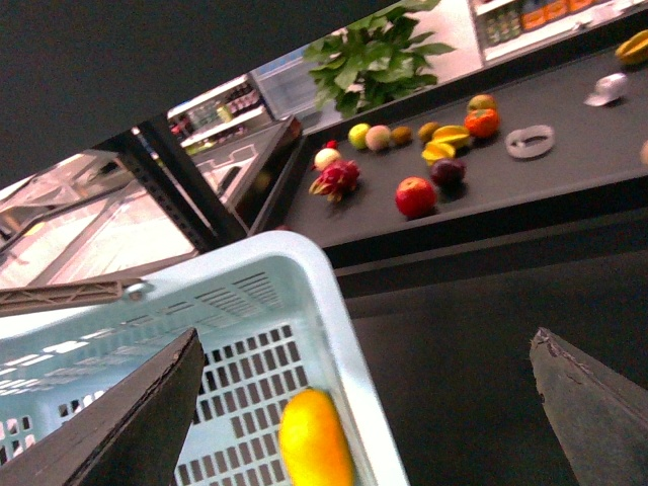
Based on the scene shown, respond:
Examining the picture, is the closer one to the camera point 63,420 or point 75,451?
point 75,451

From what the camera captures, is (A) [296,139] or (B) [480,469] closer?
(B) [480,469]

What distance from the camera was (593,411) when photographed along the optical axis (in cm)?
7.9

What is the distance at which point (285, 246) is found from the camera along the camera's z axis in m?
0.27

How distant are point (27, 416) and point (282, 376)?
281 millimetres

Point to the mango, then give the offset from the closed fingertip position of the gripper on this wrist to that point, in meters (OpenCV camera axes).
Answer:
(315,440), offset (-0.016, 0.153, 0.264)

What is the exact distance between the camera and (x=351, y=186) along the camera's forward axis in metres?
1.17

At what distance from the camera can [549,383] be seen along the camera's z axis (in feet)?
0.30

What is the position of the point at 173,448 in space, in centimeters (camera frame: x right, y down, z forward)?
(-3.2, 4.2, 8.4)

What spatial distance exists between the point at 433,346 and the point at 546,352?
61.9 centimetres

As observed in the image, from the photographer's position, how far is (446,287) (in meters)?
0.76

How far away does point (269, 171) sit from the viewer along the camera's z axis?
1286 millimetres

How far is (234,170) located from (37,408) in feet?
3.18

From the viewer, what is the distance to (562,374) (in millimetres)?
87

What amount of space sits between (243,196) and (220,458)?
32.10 inches

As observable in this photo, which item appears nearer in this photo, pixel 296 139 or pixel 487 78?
pixel 487 78

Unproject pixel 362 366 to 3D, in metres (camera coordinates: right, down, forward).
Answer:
(0.025, 0.076, 0.257)

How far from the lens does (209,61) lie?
0.20 m
